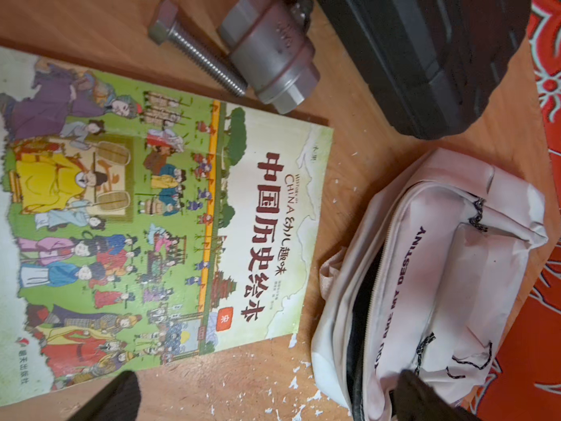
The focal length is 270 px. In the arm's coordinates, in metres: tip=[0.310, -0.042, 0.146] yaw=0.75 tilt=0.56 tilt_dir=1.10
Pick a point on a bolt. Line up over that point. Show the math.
Bolt: pixel (166, 29)
Spot straight below the gripper: (177, 263)
Offset right in the image ≈ 0.003 m
Offset up in the image ≈ 0.135 m
Image right, in the arm's axes = (cos(yaw), sin(yaw)) = (cos(0.75), sin(0.75)) = (0.732, 0.682)
Image up, in the arm's axes = (-sin(yaw), cos(yaw)) = (-0.682, 0.732)
Move = offset right × image right + offset up × image up = 0.003 × (0.732, 0.682) + 0.135 × (-0.682, 0.732) = (-0.090, 0.101) m
Goal = tip + move = (0.310, -0.042) + (-0.090, 0.101) = (0.220, 0.059) m
Distance to move = √((-0.090)² + 0.101²) = 0.135 m
Lined up before the move (within 0.02 m)? 0.135 ≥ 0.02, so no
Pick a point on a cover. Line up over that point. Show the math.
Cover: pixel (140, 194)
Spot straight below the gripper: (177, 263)
Offset right in the image ≈ -0.019 m
Offset up in the image ≈ 0.050 m
Image right, in the arm's axes = (cos(yaw), sin(yaw)) = (cos(0.75), sin(0.75)) = (0.732, 0.682)
Image up, in the arm's axes = (-sin(yaw), cos(yaw)) = (-0.682, 0.732)
Move = offset right × image right + offset up × image up = -0.019 × (0.732, 0.682) + 0.050 × (-0.682, 0.732) = (-0.048, 0.024) m
Goal = tip + move = (0.310, -0.042) + (-0.048, 0.024) = (0.262, -0.018) m
Distance to move = √((-0.048)² + 0.024²) = 0.054 m
Lined up before the move (within 0.02 m)? 0.054 ≥ 0.02, so no
